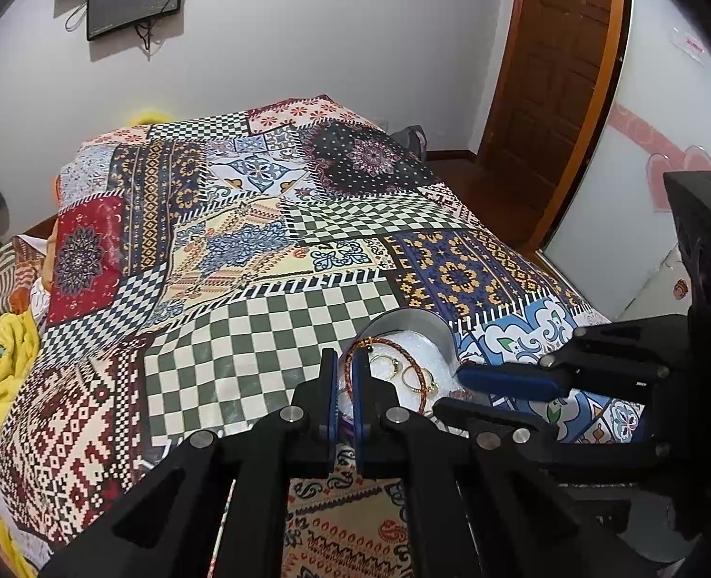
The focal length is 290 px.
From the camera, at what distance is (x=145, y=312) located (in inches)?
9.97

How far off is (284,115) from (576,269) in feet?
3.95

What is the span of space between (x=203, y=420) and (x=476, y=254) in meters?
0.30

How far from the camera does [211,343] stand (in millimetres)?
179

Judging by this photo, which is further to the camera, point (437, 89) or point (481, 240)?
point (437, 89)

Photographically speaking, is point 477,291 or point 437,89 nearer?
point 477,291

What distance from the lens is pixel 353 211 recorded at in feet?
1.32

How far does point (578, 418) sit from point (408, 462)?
20.3cm

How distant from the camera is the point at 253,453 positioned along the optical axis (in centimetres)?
5.9

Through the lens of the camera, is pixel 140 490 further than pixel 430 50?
No

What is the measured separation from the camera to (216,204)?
38.4 cm

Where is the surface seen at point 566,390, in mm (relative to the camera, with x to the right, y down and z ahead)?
(96, 47, 102)

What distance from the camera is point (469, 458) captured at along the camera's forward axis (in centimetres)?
6.2

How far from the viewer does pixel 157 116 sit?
34.18 inches

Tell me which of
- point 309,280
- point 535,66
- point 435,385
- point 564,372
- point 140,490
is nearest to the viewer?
point 140,490

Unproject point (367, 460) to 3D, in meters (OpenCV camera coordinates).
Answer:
(0.003, 0.044, 0.066)

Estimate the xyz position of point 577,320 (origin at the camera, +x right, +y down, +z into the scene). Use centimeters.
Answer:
(24.1, 3.5, 24.9)

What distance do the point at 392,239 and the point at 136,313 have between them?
0.29 m

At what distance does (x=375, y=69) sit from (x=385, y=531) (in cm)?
167.5

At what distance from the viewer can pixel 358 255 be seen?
0.863ft

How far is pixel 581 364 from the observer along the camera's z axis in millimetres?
103

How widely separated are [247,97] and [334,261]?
1237mm

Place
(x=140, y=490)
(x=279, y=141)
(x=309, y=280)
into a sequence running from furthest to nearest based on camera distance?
1. (x=279, y=141)
2. (x=309, y=280)
3. (x=140, y=490)
